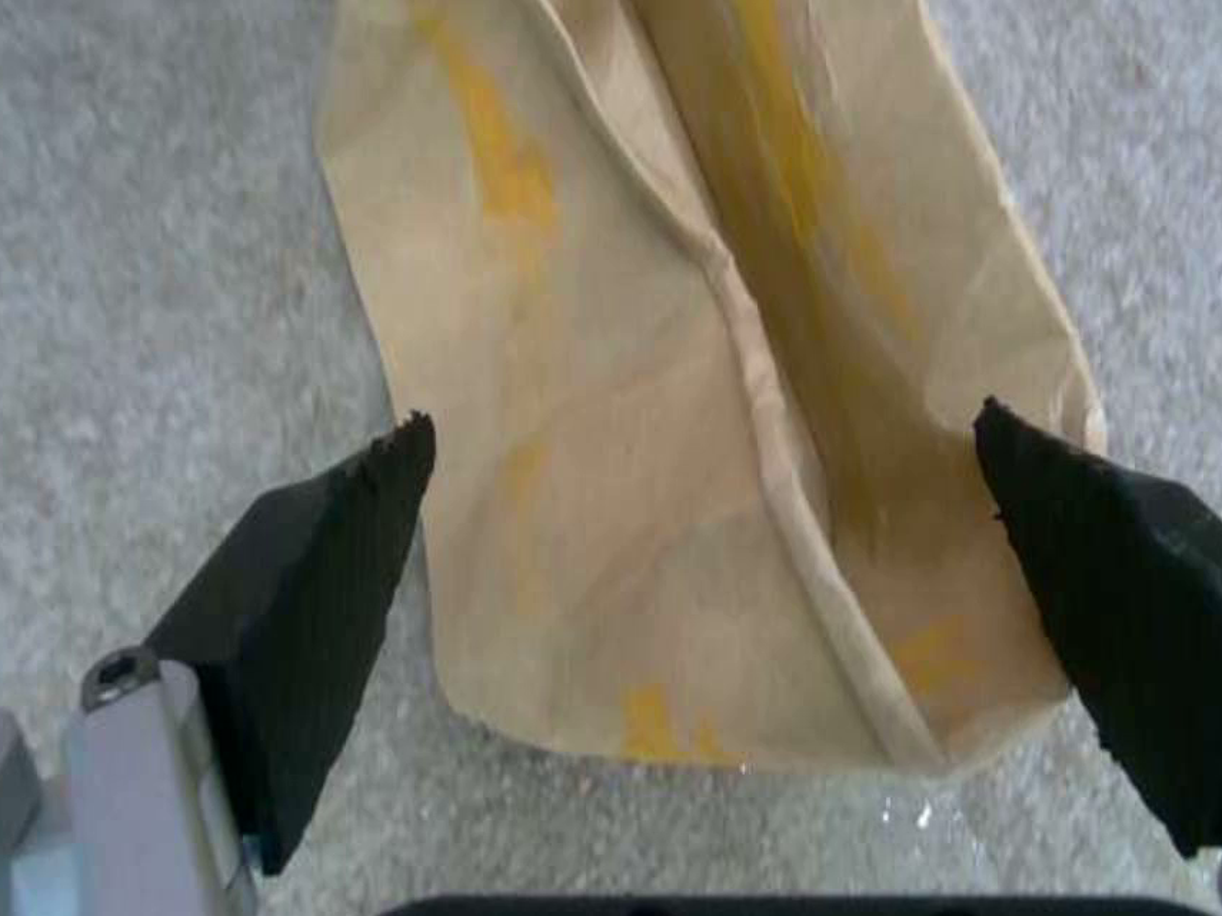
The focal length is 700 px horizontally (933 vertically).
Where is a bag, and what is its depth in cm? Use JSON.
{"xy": [699, 273], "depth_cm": 13.4}
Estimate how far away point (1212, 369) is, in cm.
22.6
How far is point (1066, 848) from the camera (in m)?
0.170
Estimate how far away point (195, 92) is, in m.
0.159
